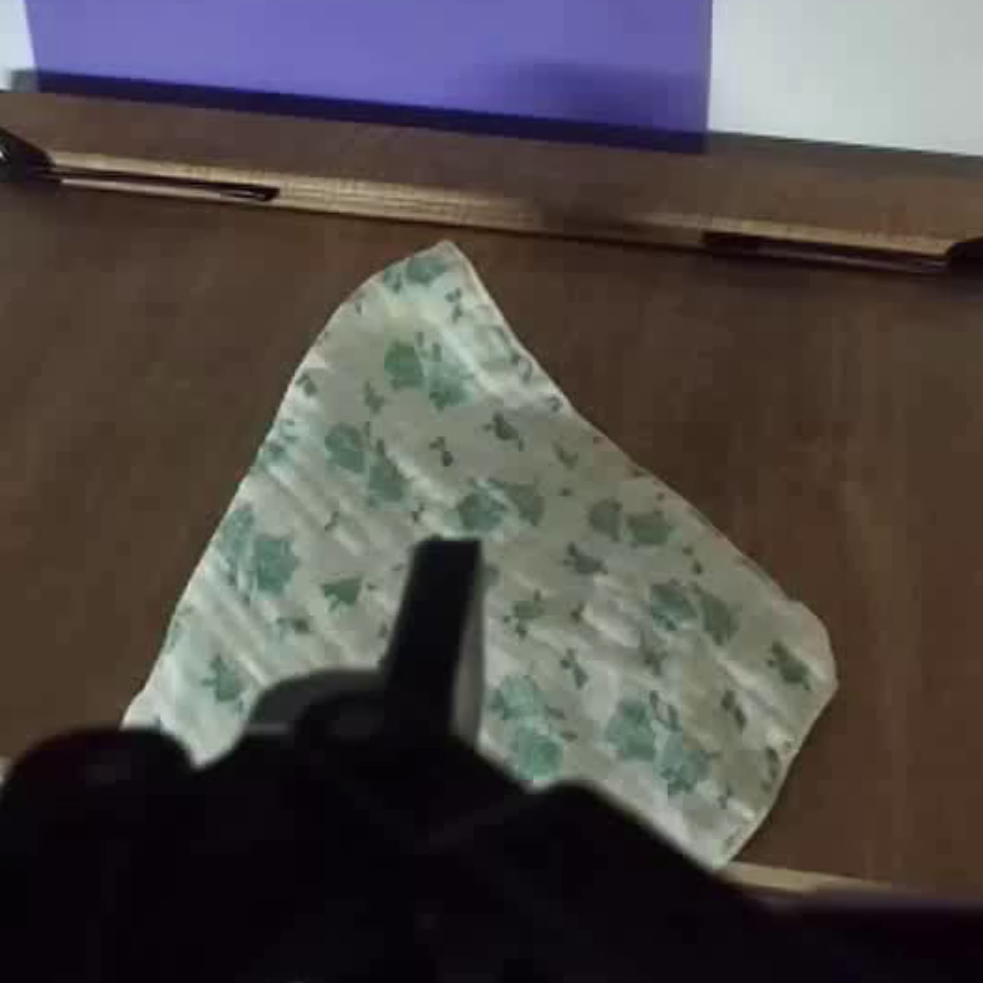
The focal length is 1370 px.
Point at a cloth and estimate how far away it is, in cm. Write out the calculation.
Pixel: (655, 648)
Edge pixels: (253, 464), (799, 744)
Span in pixels = sqrt((799 - 253)^2 + (744 - 464)^2) = 614 px
Actual span ≈ 16.0 cm
Depth = focal length * actual span / span in pixels = 1370 * 16.0 / 614 = 35.7 cm
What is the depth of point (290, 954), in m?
0.12
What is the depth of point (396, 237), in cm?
48.2
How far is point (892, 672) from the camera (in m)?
0.36
